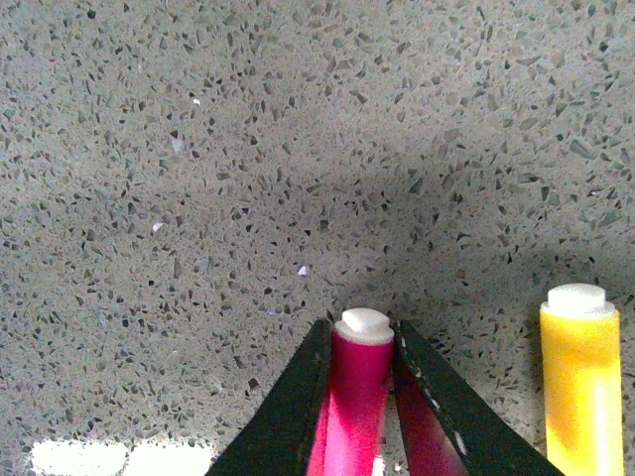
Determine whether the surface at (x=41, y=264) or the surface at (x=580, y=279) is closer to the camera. The nearer one is the surface at (x=580, y=279).
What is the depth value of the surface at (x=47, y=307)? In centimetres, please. It's 11.9 cm away.
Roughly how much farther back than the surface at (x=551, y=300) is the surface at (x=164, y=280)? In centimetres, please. Looks like 2.2 cm.
